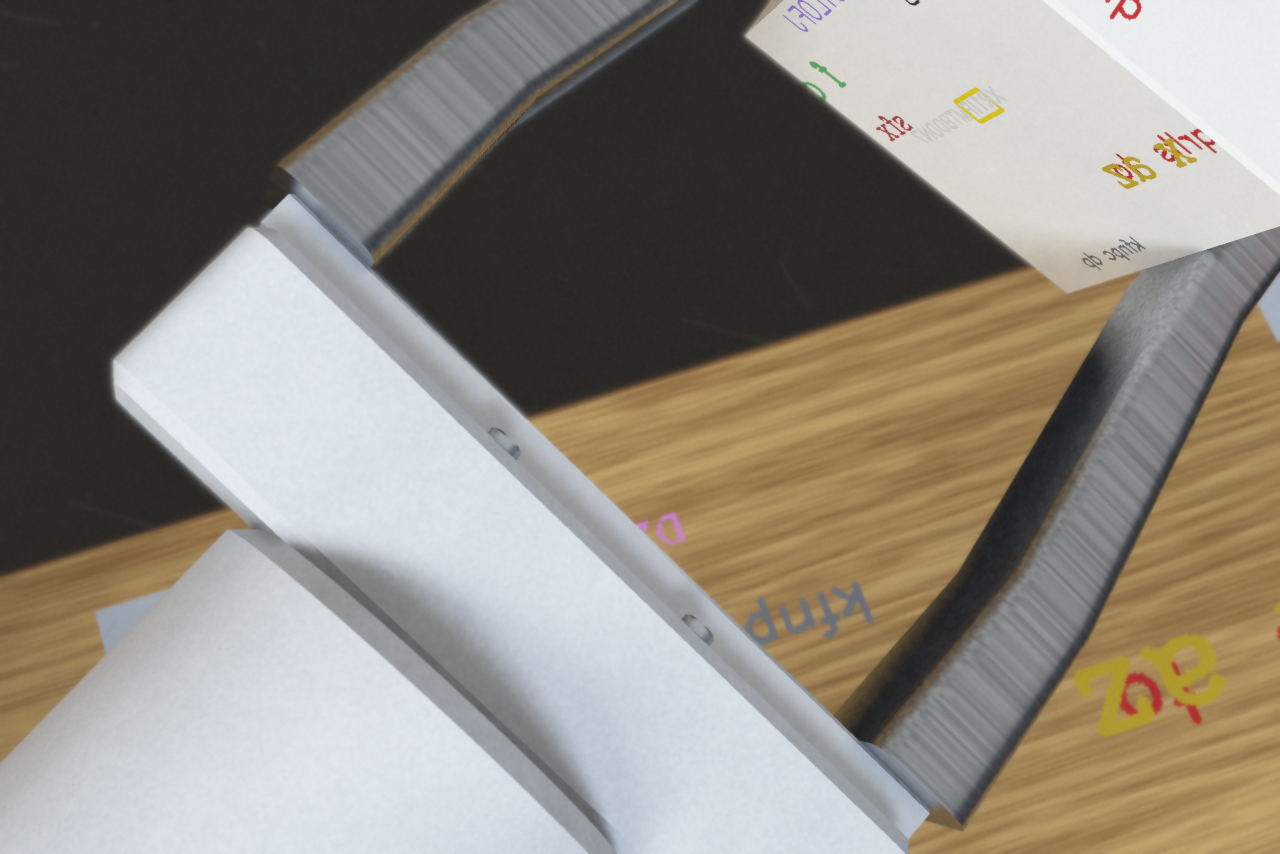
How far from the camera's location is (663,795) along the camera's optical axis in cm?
25.3

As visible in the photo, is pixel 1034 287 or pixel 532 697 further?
pixel 1034 287

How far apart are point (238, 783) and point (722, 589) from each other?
0.285m

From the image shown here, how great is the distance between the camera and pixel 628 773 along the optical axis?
0.252m

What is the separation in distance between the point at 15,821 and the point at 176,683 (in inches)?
0.92

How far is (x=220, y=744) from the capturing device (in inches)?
8.97

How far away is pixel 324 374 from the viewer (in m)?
0.247

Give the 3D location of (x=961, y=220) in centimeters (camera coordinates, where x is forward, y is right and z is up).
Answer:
(125.2, 19.6, 12.6)

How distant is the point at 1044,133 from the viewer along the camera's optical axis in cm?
28.2

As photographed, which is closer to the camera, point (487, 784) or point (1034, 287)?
point (487, 784)

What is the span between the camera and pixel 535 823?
233 millimetres

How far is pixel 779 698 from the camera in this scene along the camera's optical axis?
0.873 feet

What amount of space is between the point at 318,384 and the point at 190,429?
0.052 feet

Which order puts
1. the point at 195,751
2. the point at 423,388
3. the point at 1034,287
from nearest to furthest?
the point at 195,751 < the point at 423,388 < the point at 1034,287

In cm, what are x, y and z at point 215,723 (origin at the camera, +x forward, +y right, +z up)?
(22.9, -4.7, -3.3)

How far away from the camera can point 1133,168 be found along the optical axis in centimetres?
27.5

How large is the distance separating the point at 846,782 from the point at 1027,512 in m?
0.048

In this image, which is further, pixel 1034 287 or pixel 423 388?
pixel 1034 287

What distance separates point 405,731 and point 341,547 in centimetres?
2.8

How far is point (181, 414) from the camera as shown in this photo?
0.796 ft

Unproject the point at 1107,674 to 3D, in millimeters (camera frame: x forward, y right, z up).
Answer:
(496, 113, -60)

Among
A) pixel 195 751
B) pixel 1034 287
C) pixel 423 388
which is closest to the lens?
pixel 195 751

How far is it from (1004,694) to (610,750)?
0.175 feet
